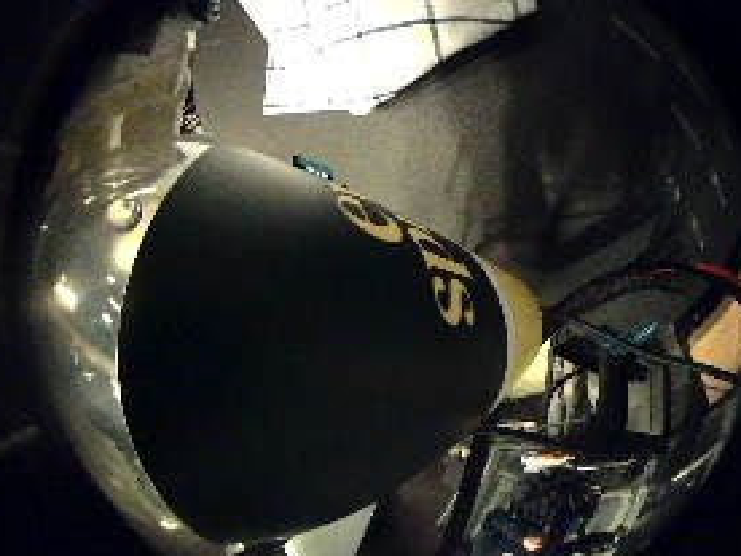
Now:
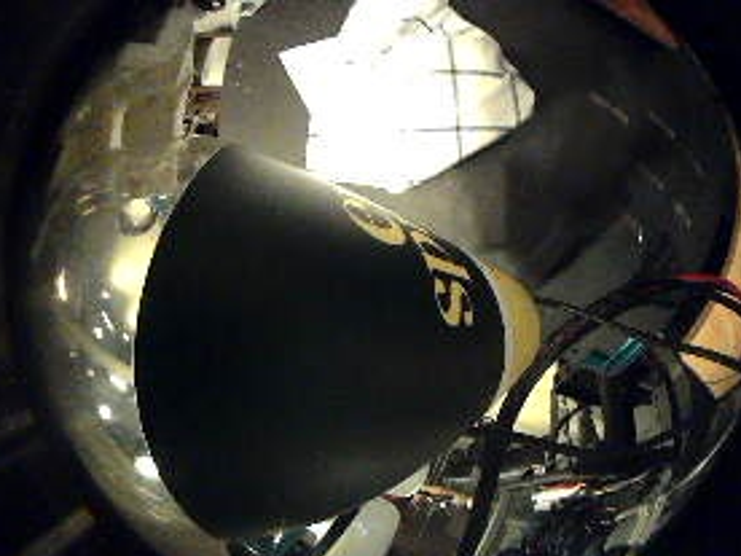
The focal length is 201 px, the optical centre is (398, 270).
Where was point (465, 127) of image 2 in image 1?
[442, 19]
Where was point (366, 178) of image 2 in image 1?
[328, 100]
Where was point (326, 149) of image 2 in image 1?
[284, 77]
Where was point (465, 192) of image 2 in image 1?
[448, 107]
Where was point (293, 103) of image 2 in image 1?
[252, 37]
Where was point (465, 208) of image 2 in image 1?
[452, 127]
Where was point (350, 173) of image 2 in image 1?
[311, 99]
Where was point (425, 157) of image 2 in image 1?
[391, 61]
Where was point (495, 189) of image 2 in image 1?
[490, 102]
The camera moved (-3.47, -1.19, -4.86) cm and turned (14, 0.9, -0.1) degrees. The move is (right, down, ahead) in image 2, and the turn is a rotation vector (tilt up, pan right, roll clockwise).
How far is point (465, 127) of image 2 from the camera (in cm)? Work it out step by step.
Same point in image 1: (442, 19)
Lens distortion: too large to triangulate
Depth by eye ~ 15.8 cm
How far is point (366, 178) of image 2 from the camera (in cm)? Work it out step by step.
Same point in image 1: (328, 100)
Lens distortion: too large to triangulate
Depth by eye ~ 23.9 cm
